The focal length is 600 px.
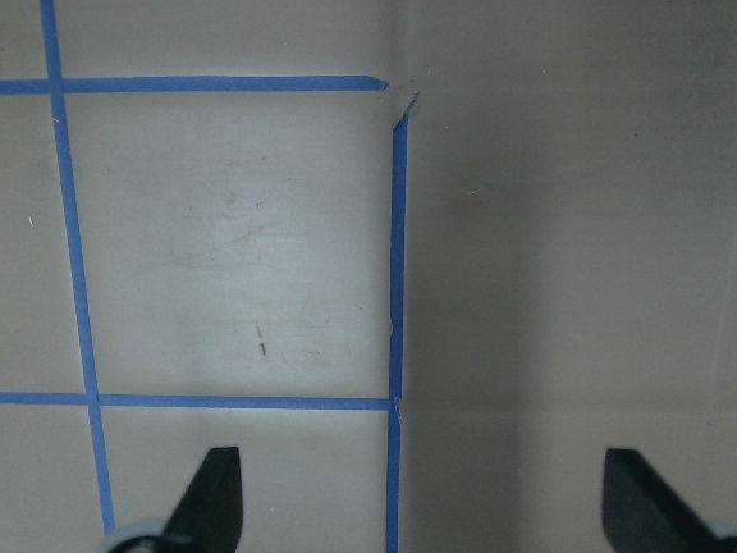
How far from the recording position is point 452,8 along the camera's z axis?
383mm

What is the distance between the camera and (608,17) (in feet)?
1.25

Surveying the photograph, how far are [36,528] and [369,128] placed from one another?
42.9 centimetres

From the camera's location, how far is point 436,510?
48.4 centimetres

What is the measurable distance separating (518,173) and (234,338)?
23.8cm

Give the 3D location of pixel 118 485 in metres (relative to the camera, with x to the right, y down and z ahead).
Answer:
(-0.203, 0.170, 0.487)

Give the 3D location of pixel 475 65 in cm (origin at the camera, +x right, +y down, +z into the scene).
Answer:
(7.0, -13.9, 39.2)

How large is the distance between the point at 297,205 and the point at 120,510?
296 mm

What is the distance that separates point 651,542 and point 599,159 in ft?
1.09

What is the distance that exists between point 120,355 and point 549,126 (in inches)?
13.92

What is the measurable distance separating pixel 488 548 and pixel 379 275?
24.8 centimetres

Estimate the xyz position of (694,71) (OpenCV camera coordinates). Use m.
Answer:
(0.213, -0.134, 0.388)

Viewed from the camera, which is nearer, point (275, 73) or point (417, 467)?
point (275, 73)

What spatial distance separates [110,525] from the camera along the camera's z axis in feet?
1.63

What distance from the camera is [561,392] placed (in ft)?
1.49

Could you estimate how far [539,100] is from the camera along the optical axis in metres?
0.40

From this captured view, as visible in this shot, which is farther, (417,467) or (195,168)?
(417,467)

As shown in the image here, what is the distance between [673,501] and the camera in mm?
115

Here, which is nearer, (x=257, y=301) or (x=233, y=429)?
(x=257, y=301)

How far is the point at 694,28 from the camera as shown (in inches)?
15.02

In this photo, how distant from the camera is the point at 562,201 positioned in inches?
16.31
